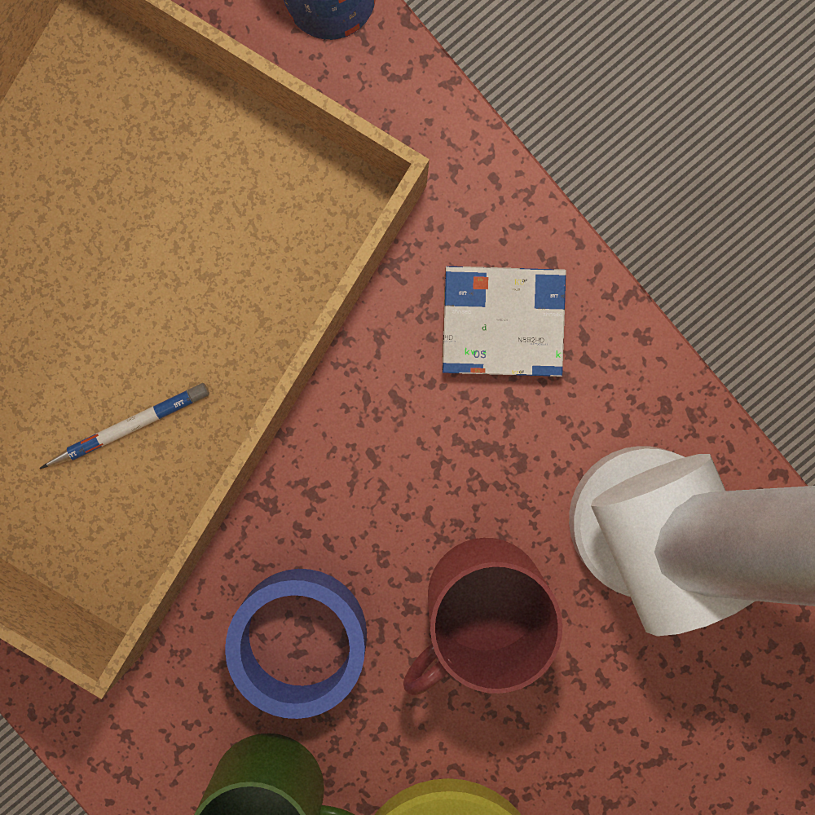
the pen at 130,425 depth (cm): 89.1
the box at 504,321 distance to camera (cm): 87.5
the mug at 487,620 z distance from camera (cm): 90.5
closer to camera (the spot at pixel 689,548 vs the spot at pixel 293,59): spot at pixel 689,548
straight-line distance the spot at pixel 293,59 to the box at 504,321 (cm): 24.2
